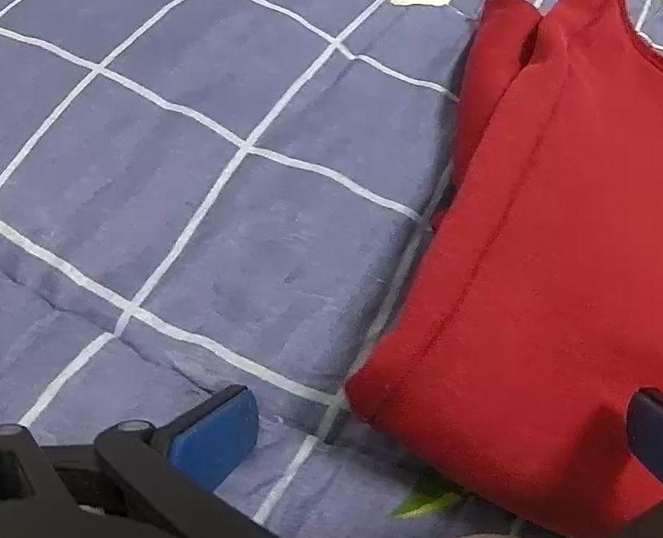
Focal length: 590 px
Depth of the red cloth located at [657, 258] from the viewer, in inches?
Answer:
6.8 inches
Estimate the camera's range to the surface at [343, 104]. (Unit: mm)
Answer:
216 millimeters
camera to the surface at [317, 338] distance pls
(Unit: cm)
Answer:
17.0 centimeters
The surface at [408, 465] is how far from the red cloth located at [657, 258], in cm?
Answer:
10.8 centimeters
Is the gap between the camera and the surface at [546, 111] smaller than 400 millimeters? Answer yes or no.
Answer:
yes
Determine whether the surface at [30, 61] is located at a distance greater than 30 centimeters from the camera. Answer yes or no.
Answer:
no
